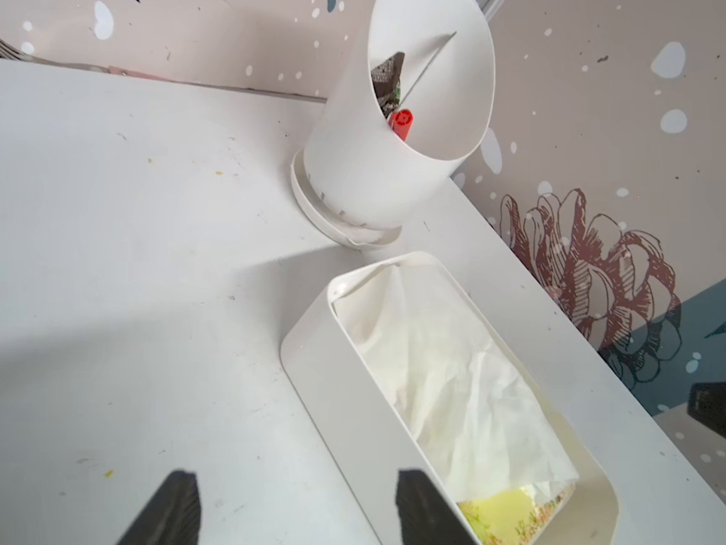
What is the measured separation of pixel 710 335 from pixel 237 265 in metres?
0.538

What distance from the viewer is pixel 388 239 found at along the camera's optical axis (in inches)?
15.07

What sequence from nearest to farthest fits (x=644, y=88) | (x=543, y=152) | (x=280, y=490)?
(x=280, y=490), (x=644, y=88), (x=543, y=152)

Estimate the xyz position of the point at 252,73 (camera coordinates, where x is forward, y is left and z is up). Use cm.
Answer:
(46.9, 13.0, 21.8)

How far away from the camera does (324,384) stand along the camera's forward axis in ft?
0.774

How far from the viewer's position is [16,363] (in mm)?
172

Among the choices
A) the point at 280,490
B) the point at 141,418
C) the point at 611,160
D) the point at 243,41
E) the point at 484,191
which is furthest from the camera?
the point at 484,191

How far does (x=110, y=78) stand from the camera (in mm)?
315

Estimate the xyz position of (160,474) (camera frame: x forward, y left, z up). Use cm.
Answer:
(18.6, 9.2, -8.6)

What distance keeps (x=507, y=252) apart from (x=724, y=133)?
23.5 cm

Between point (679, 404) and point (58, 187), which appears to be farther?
point (679, 404)

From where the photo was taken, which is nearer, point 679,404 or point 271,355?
point 271,355

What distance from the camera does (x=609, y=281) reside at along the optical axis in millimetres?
586

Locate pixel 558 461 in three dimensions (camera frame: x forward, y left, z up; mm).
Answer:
(231, -94, -87)

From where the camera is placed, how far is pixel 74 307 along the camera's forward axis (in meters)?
0.201

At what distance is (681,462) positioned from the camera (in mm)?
486

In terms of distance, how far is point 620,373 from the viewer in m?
0.601

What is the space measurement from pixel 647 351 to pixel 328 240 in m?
0.445

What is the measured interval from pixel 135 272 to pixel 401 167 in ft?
0.624

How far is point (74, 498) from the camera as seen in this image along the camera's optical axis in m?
0.161

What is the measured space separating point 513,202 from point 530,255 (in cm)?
7.4

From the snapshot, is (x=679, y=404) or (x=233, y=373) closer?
(x=233, y=373)

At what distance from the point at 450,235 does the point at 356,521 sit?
325 millimetres
